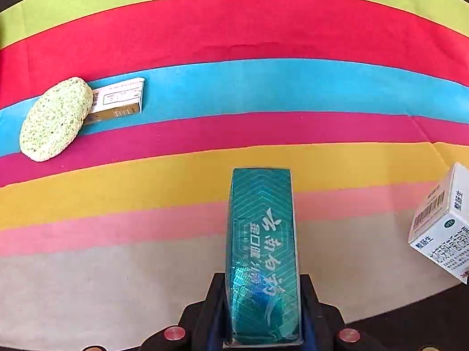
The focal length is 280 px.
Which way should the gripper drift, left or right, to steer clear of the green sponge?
right
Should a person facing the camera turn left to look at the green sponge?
no
